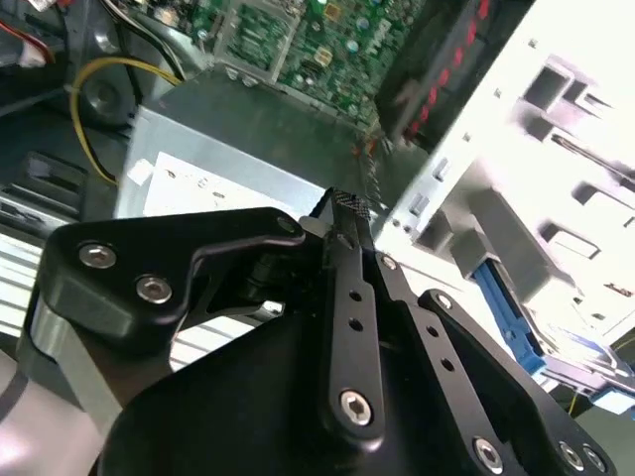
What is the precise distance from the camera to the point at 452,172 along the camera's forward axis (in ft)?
0.624

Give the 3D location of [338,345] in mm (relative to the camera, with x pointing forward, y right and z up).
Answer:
(75, 4, -21)

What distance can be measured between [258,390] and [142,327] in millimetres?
22

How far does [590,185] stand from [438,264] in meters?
0.160

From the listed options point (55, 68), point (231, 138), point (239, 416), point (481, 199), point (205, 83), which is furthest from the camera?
point (481, 199)

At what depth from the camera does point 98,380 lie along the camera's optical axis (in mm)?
64

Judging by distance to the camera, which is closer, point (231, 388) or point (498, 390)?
point (231, 388)

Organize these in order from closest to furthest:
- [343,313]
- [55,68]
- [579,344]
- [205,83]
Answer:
1. [343,313]
2. [205,83]
3. [55,68]
4. [579,344]

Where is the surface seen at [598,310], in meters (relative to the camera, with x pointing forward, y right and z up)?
(0.459, 0.334, -0.088)

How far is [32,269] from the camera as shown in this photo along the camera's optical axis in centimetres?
45.7

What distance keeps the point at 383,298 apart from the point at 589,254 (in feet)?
1.268

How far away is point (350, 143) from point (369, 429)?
0.262m

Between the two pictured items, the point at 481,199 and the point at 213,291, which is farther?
the point at 481,199

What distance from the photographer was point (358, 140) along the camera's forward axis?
31.6 centimetres

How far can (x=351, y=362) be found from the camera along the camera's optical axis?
2.83 inches

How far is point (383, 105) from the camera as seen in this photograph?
0.252 metres

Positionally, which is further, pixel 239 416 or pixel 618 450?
pixel 618 450

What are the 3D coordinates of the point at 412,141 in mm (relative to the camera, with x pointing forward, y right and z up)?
(202, 50, 49)

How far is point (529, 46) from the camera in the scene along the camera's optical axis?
15.9 centimetres

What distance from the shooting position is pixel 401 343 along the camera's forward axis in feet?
0.309

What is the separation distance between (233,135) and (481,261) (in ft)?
0.873

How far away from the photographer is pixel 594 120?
1.096 feet

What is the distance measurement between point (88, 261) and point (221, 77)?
0.825 feet
